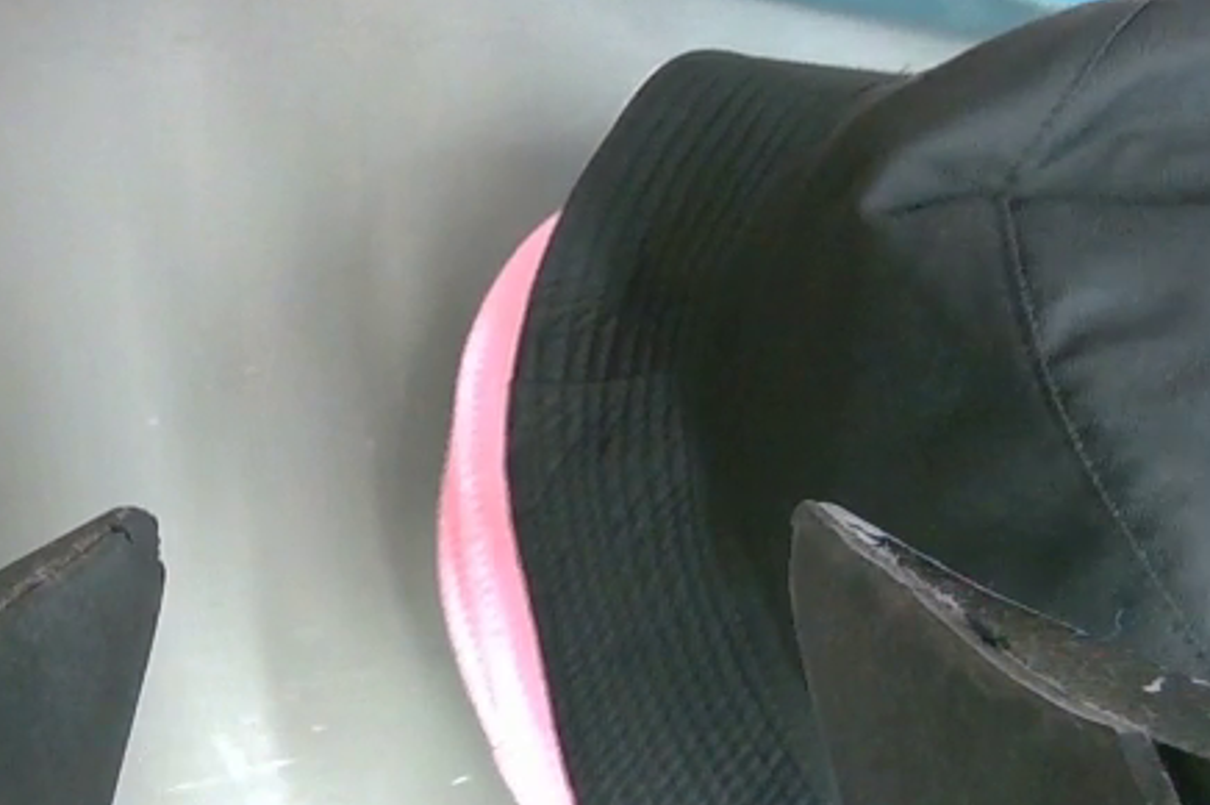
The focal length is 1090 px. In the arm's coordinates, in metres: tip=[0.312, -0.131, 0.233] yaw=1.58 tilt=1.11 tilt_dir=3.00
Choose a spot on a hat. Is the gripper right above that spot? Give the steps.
Hat: pixel (1000, 306)
Going straight down, the gripper lands at: (285, 586)
Gap right in the picture ~ 0.076 m
Gap up in the picture ~ 0.034 m
Picture right, in the arm's axes = (cos(yaw), sin(yaw)) = (cos(1.58), sin(1.58)) = (-0.009, 1.000)
Picture up, in the arm's axes = (-sin(yaw), cos(yaw)) = (-1.000, -0.009)
Move = gap right * picture right + gap up * picture up = 0.076 * (-0.009, 1.000) + 0.034 * (-1.000, -0.009) = (-0.035, 0.076) m
Target = tip + move = (0.312, -0.131) + (-0.035, 0.076) = (0.277, -0.055) m
Length of the move = sqrt((-0.035)**2 + 0.076**2) = 0.084 m
Lined up (within 0.02 m)? 0.084 >= 0.02, so no
